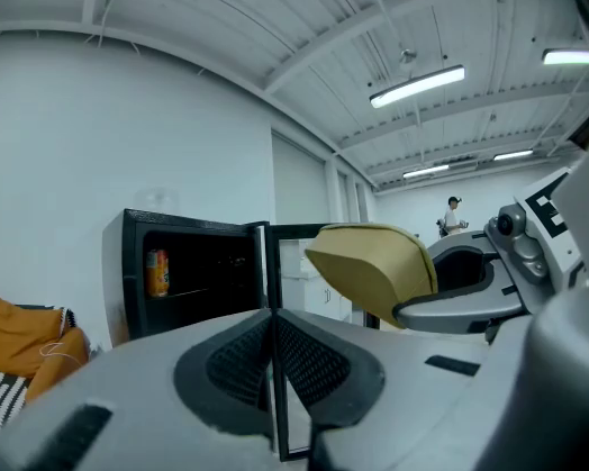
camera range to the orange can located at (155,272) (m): 0.3
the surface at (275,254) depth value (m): 0.5
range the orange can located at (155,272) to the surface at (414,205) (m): 5.5
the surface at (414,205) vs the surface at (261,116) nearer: surface at (261,116)
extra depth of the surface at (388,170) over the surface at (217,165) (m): 2.6
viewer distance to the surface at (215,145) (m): 1.2
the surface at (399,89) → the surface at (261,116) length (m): 1.6
